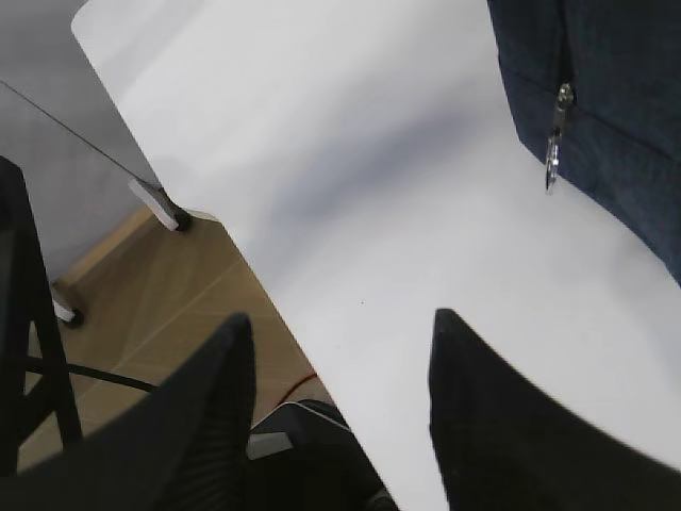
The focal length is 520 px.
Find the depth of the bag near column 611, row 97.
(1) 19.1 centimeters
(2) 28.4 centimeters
1
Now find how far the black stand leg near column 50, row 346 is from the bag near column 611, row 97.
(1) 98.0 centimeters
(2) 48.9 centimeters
2
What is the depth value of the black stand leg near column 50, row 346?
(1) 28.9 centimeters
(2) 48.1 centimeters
2
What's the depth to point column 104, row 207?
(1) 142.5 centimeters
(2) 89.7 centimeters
1
